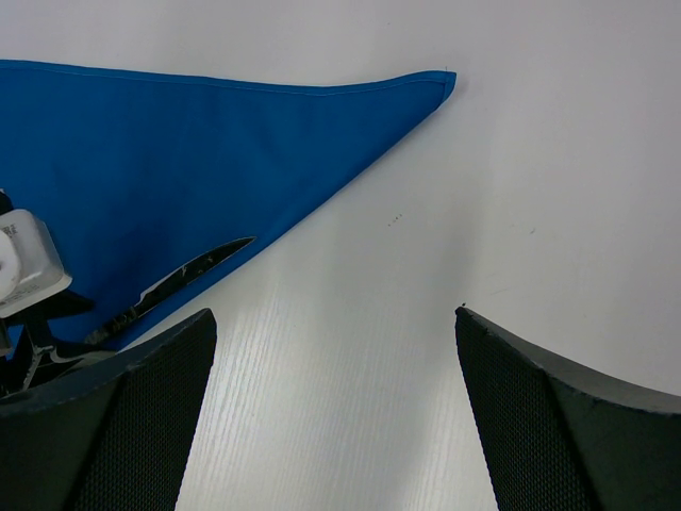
range the spot at [472, 93] to the blade at [209, 262] - 261 mm
range the spot at [186, 397] to the spot at [517, 115] - 324 mm
range the spot at [212, 147] to the spot at [262, 172] - 54 mm
